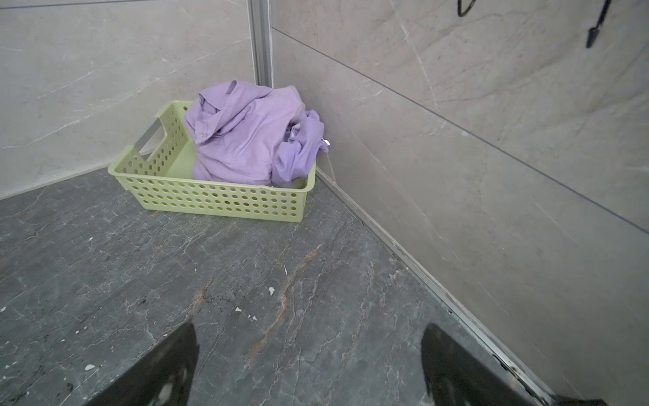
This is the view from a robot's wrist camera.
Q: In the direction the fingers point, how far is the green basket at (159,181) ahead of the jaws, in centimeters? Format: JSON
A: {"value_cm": 24.6}
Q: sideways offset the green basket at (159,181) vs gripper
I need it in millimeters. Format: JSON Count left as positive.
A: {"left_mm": 214}
